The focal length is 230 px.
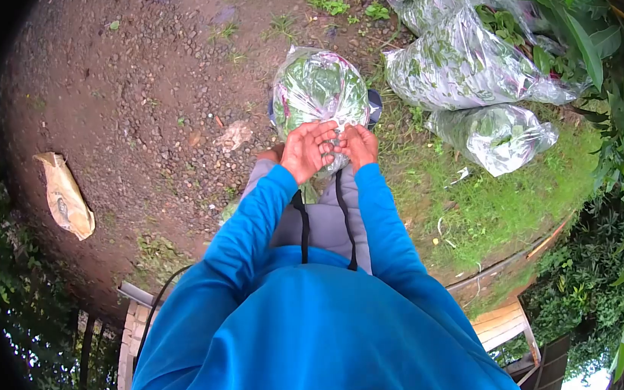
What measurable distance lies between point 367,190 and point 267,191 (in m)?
0.19

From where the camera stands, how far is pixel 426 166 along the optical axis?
1.21 m

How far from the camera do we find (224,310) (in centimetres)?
27.1

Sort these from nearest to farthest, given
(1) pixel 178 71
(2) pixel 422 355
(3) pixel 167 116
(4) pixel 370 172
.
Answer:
(2) pixel 422 355 → (4) pixel 370 172 → (1) pixel 178 71 → (3) pixel 167 116

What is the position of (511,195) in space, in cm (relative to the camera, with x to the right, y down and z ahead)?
(145.6, -0.5, 124.2)

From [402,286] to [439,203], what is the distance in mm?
1308

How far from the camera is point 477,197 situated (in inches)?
51.28

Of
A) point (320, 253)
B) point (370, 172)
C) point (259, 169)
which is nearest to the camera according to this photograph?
point (370, 172)

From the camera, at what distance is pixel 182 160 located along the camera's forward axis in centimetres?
110.5

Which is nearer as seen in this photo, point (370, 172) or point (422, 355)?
point (422, 355)

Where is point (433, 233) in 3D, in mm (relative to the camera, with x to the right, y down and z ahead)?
(959, 302, 1648)

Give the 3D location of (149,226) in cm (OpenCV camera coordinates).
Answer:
(-119.5, 22.2, 138.8)

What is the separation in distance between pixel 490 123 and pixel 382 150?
0.64 metres

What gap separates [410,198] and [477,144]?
83.8 cm

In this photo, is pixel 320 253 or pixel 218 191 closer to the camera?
pixel 320 253

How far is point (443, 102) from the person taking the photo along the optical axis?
69.3cm

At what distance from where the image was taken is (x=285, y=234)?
0.53 metres

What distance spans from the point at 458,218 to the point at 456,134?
111.0 centimetres

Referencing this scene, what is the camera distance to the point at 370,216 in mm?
422

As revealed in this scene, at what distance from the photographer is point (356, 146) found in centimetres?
44.3

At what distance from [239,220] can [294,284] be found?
15.8cm

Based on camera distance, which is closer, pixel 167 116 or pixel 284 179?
pixel 284 179

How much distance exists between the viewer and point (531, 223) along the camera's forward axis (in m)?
1.43
